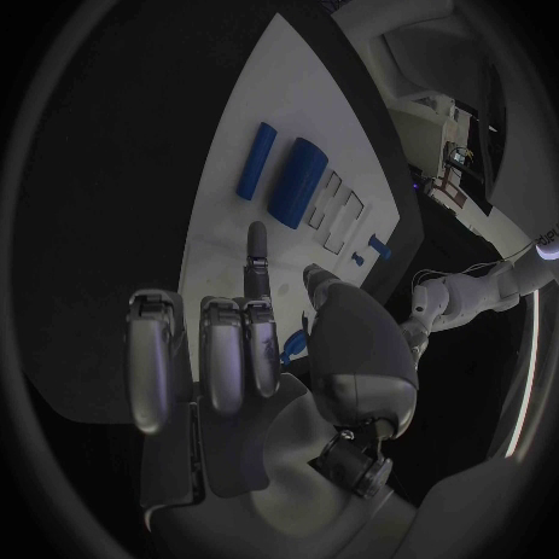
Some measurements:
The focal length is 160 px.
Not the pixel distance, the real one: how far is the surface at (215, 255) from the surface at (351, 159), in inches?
roughly 7.2 in
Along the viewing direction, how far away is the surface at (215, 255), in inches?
The camera is 5.6 in from the surface at (215, 255).
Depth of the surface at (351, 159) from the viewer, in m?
Estimated at 0.170 m.
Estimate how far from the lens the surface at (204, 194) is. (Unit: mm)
120 mm, roughly.
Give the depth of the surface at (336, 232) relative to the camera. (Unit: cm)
That's 19.7 cm.
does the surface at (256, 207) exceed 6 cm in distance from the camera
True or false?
true
